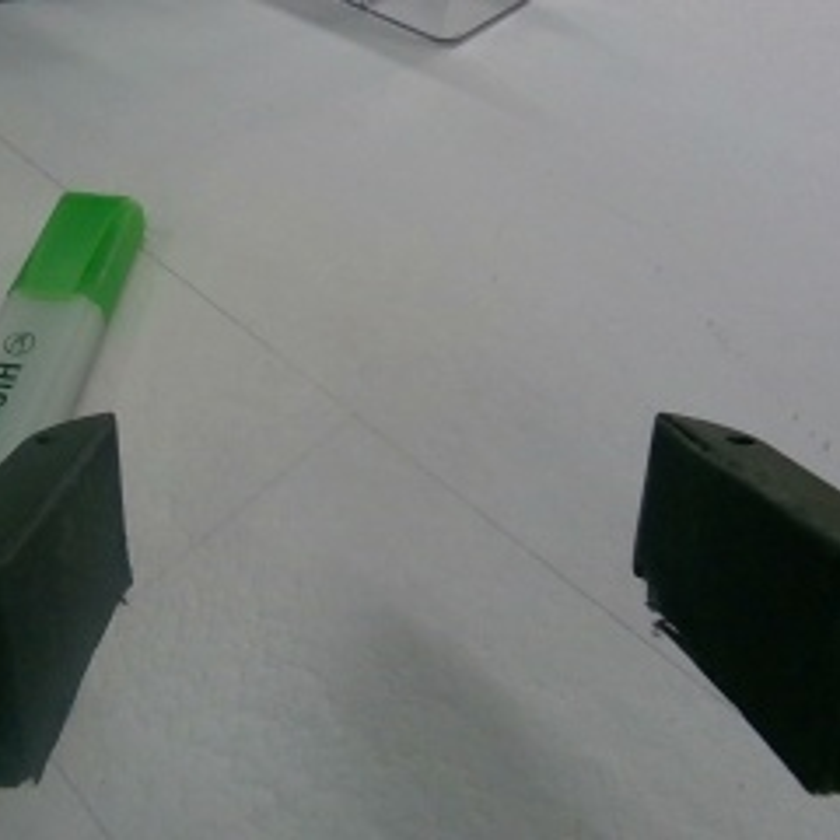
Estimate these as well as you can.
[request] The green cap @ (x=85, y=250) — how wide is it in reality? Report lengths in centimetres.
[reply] 2.3 centimetres
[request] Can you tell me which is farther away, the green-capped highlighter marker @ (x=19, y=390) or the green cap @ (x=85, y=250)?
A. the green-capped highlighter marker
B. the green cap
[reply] B. the green cap
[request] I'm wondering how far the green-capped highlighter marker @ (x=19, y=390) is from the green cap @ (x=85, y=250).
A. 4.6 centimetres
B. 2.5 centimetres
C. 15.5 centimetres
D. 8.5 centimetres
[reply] A. 4.6 centimetres
